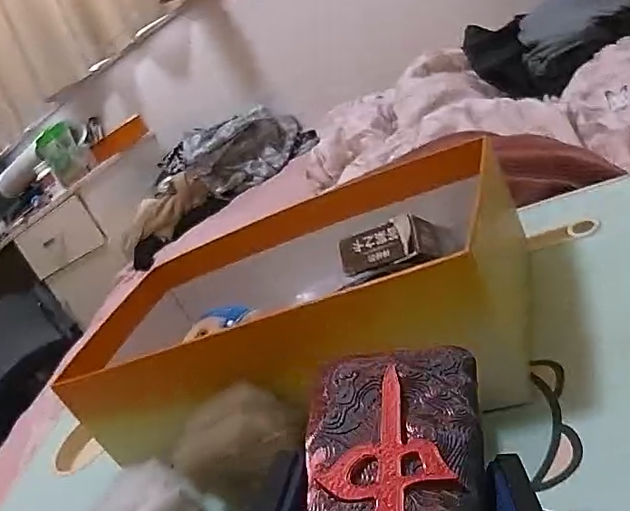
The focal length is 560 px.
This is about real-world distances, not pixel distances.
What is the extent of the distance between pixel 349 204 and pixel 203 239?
109.4 cm

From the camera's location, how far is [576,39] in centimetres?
92.3

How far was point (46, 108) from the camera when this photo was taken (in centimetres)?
174.9

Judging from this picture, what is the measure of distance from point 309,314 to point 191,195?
142.3 centimetres

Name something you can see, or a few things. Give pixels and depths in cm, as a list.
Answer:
- red glyph (393, 474): 9.9 cm
- orange box (305, 347): 20.1 cm

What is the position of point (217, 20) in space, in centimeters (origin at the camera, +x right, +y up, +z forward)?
(-29.8, 68.7, 151.5)

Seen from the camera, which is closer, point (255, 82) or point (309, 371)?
point (309, 371)

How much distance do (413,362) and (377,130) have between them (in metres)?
1.01

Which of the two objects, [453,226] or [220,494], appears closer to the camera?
[220,494]

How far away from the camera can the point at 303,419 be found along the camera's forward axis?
0.722ft

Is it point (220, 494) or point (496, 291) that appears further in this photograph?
point (220, 494)

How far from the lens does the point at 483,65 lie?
1.01m

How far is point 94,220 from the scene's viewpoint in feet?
4.92

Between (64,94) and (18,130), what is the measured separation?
0.847 ft

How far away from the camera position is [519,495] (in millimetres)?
89

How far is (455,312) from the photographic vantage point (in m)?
0.18

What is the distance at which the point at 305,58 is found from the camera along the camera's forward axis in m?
1.50

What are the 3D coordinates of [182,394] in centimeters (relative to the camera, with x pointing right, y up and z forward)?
(-6.0, -6.0, 23.7)
